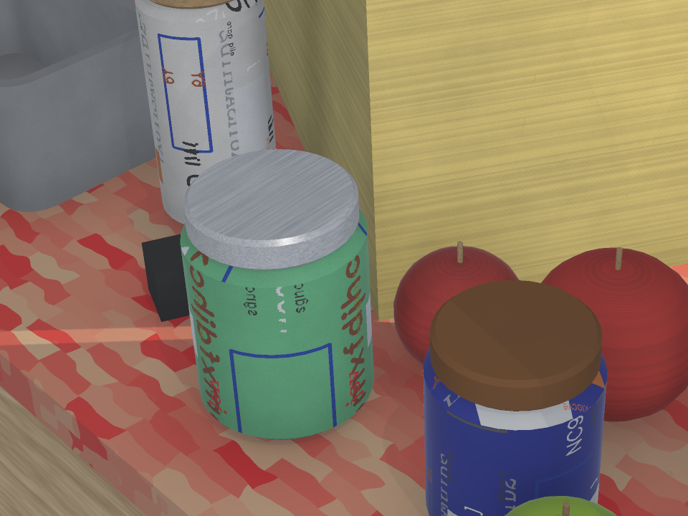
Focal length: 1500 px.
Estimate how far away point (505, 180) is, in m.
0.704
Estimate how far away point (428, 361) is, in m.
0.584
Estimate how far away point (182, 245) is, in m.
0.636
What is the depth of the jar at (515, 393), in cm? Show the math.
Actual size ≈ 8.8 cm
Opposite edges: (515, 280), (515, 507)
Size in pixels = 507 − 280 = 227 px
Distance = focal length × actual size ÷ size in pixels = 1500 × 8.8 ÷ 227 = 58.1 cm
